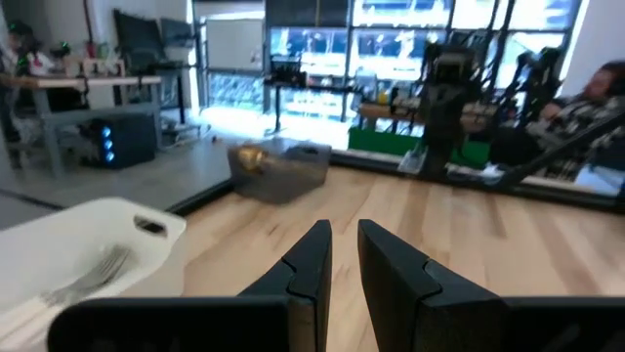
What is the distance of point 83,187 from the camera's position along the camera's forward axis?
261.1cm

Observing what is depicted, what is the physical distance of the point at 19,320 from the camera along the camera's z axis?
0.289 m

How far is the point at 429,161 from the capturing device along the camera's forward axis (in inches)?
28.53

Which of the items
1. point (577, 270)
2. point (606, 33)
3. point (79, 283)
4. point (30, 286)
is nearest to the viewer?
point (30, 286)

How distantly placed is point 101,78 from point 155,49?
1.173m

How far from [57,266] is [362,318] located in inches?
12.98

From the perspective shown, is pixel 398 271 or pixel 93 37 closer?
pixel 398 271

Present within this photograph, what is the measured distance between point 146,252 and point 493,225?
53.1 cm

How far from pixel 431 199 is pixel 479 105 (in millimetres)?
200

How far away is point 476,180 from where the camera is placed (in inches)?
27.42

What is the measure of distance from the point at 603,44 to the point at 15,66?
5.587 metres

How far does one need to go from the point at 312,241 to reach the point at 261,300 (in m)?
0.051

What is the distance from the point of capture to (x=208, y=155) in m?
3.610

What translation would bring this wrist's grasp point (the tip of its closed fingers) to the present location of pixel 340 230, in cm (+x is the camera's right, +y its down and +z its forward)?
(2.8, 6.1, 38.9)

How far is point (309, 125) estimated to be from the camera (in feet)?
13.887

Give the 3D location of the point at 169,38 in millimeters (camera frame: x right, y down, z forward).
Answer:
(-1880, -1802, 4033)

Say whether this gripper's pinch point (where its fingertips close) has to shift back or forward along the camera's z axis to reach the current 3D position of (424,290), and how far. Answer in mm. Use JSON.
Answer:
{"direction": "back", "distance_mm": 49}

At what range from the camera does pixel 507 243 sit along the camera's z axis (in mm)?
485

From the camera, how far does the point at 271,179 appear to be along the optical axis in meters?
0.575

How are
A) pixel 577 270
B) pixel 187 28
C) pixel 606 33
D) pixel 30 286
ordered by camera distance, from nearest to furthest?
pixel 30 286
pixel 577 270
pixel 606 33
pixel 187 28

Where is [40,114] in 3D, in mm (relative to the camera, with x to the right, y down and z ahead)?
(-2302, -535, 2617)

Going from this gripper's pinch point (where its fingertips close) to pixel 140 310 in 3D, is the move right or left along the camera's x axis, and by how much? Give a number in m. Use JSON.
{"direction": "left", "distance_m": 0.030}

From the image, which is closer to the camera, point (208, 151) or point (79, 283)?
point (79, 283)

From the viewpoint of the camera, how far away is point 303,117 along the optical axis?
14.286 ft

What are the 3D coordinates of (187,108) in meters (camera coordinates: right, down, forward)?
(-1.847, -1.017, 4.522)

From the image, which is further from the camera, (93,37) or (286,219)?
(93,37)

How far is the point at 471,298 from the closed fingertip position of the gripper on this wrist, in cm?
5.6
